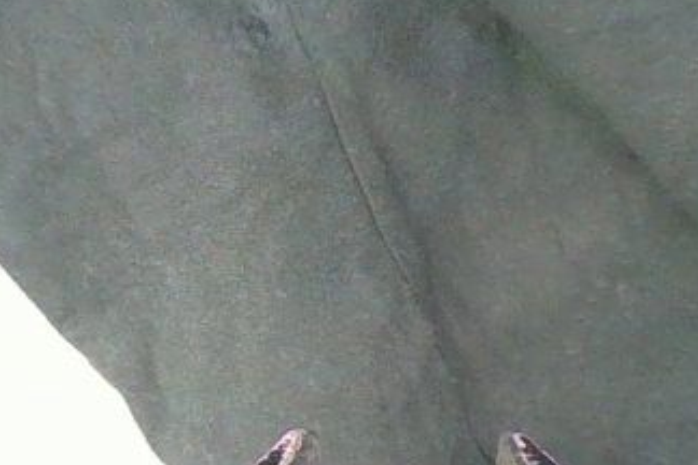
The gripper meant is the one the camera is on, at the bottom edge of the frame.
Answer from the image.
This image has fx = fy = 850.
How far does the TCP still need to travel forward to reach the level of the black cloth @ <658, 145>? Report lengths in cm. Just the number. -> 7.7
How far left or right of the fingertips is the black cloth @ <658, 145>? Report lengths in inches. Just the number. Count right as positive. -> 2.3
